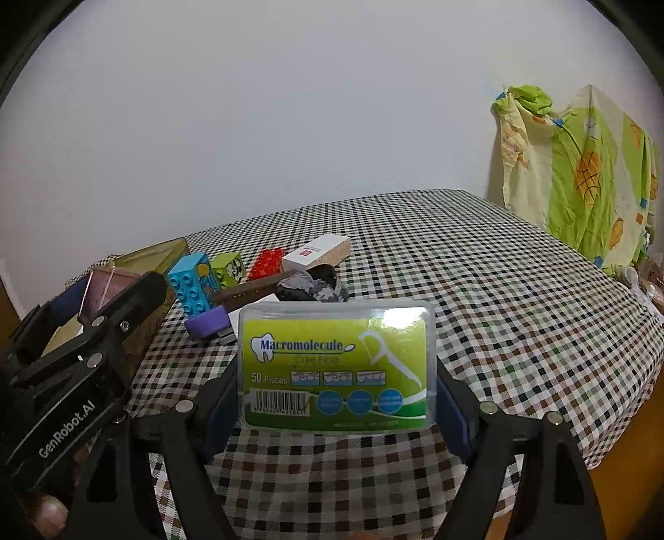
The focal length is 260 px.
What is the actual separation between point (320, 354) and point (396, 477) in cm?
7.4

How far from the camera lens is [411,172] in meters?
0.51

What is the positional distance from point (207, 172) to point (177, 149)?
8.8 cm

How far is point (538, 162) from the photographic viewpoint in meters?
0.40

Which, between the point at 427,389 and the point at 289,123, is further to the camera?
the point at 289,123

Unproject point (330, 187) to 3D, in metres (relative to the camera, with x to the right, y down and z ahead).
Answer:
(-0.006, -0.191, 0.495)

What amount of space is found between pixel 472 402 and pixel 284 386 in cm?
6.8

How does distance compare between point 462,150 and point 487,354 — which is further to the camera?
point 462,150

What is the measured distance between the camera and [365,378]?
3.39 inches

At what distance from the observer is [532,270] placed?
22.1cm

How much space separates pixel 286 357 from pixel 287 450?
0.07m

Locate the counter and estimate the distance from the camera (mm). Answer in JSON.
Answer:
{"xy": [498, 299], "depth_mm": 194}

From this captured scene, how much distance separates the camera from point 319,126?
422mm

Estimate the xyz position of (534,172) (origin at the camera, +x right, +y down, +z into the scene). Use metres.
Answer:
(0.462, -0.252, 0.409)

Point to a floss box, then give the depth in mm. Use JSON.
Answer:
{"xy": [336, 366], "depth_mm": 87}

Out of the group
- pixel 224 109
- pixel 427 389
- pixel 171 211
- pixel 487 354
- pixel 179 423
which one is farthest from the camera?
pixel 171 211

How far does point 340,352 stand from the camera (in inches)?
3.46

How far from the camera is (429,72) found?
1.272 feet

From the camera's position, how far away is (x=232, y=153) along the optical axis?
41.3 cm
